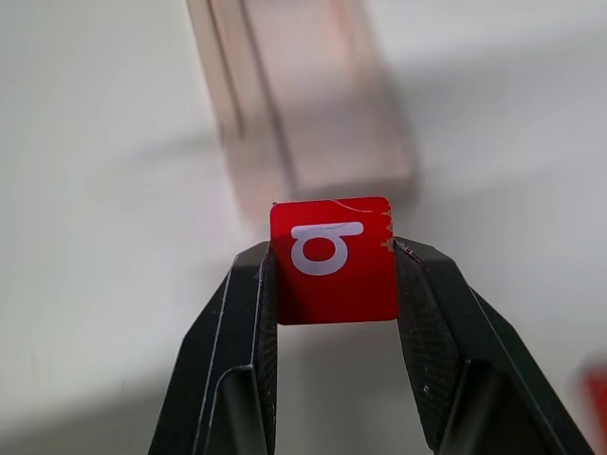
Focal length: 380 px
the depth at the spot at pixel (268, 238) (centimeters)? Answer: 12.4 centimeters.
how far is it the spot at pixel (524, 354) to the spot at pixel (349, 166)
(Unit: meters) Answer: 0.086 meters.
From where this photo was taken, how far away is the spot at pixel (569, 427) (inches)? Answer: 2.1 inches.
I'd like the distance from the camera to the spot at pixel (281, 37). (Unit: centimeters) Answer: 13.9 centimeters.
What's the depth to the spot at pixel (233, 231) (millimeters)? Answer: 127 millimeters.
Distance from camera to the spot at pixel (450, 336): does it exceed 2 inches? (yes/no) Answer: Yes.
